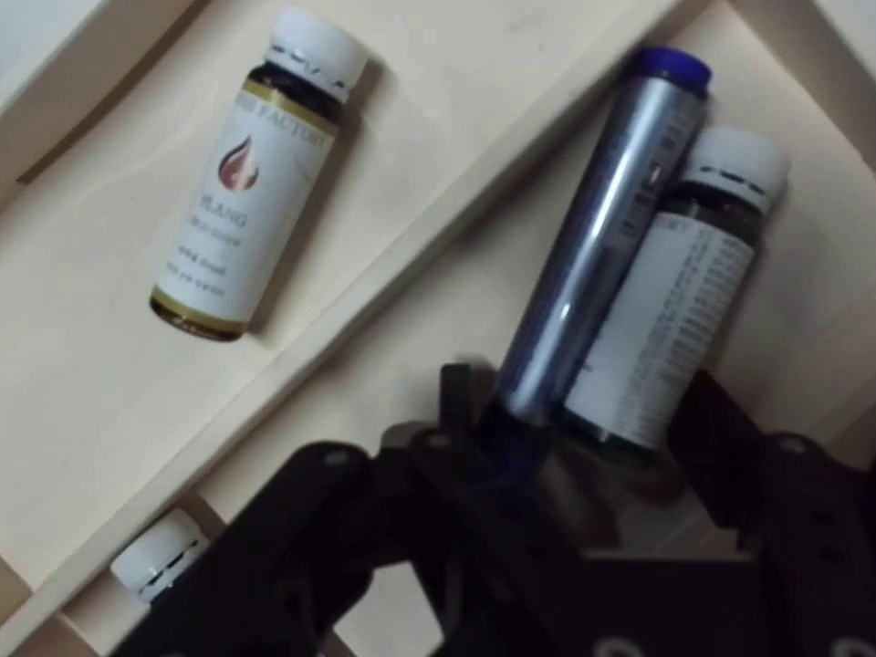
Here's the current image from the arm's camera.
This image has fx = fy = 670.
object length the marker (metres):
0.09
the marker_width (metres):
0.02
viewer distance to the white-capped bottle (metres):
0.15
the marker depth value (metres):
0.15
